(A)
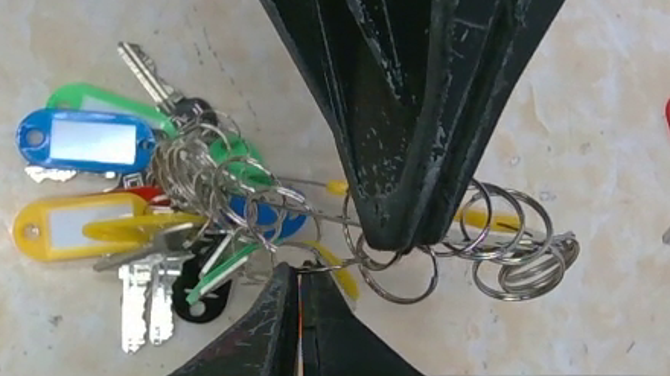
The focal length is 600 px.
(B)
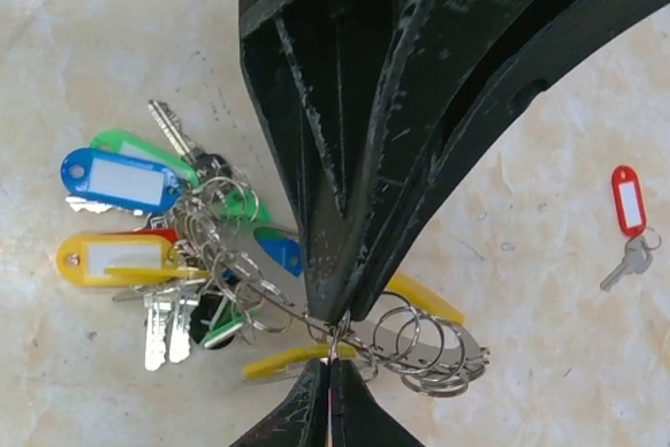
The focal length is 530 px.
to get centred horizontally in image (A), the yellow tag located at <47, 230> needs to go right.
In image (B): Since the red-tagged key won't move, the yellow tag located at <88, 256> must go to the right in the image to meet it.
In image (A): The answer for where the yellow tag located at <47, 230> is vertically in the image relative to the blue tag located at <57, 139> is down.
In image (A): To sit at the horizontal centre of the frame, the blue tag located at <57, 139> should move right.
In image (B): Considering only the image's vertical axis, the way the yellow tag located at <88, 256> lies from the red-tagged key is down.
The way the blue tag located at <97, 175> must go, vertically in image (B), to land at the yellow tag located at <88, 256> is down.
